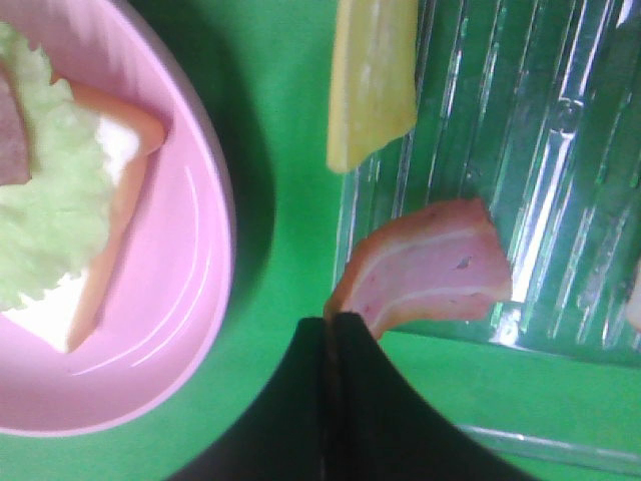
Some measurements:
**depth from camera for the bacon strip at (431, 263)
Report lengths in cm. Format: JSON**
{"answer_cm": 16.8}

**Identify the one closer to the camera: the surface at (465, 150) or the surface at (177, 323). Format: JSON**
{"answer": "surface at (465, 150)"}

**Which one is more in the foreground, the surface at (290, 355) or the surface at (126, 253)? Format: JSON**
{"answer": "surface at (290, 355)"}

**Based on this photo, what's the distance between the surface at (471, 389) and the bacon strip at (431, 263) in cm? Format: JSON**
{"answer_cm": 7.7}

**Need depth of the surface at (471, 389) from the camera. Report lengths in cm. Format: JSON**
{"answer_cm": 21.3}

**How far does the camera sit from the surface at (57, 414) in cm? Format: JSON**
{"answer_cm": 21.9}

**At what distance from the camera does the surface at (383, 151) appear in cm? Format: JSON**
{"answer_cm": 18.0}

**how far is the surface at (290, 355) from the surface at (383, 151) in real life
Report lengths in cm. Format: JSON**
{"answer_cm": 10.1}

